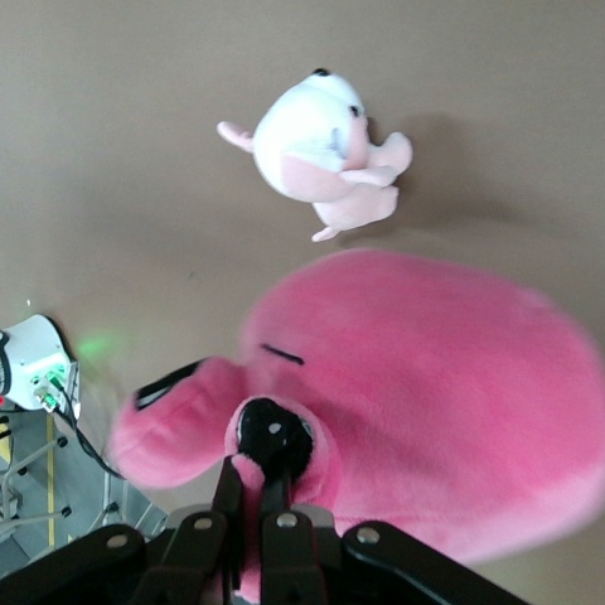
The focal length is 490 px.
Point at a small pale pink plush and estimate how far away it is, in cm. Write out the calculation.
Position in the image: (315, 156)
Edge pixels: (279, 192), (365, 116)
Apparent size = sqrt((365 - 279)^2 + (192 - 116)^2) = 115 px
True size: about 10.0 cm
Depth = focal length * true size / apparent size = 490 * 10.0 / 115 = 42.6 cm
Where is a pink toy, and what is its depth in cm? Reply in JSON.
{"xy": [458, 403], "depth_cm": 19.1}
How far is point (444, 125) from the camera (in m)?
0.497
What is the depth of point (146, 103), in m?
0.731
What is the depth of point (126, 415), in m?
0.176
